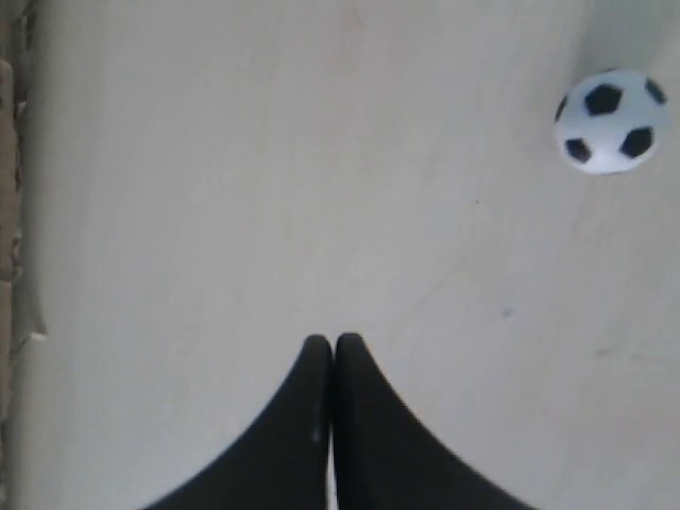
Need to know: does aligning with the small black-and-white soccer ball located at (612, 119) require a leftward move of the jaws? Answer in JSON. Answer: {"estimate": false}
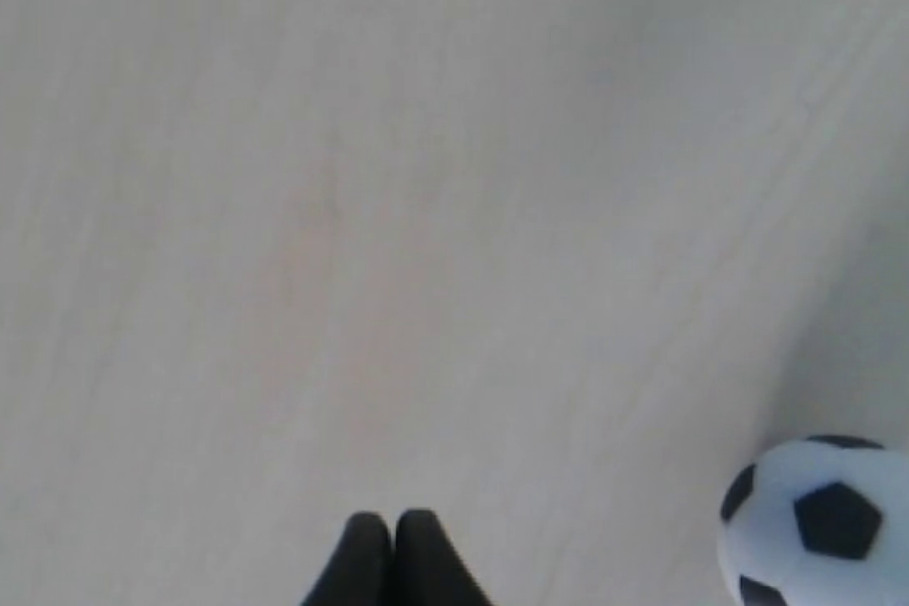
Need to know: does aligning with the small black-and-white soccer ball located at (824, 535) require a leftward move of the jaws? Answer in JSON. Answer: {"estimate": false}
